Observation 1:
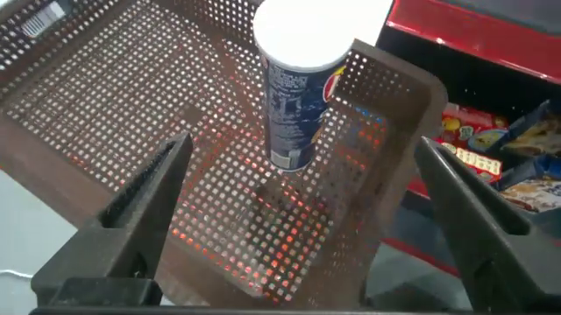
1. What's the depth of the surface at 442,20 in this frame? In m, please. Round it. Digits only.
0.34
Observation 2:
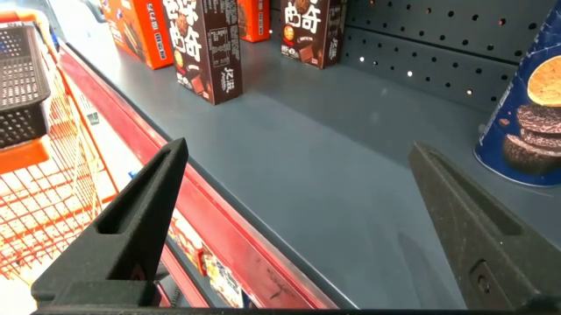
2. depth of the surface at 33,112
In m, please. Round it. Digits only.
0.48
